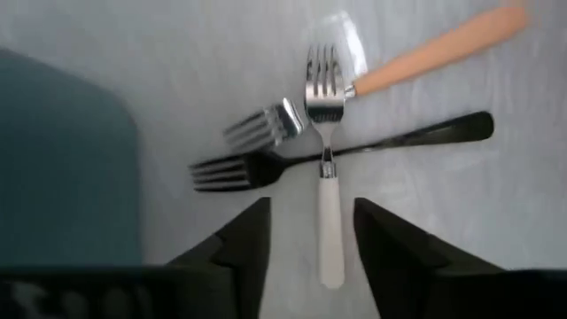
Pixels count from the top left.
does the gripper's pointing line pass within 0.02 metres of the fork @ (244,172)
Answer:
No
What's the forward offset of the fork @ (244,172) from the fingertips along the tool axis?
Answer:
The fork @ (244,172) is 5.0 centimetres ahead.
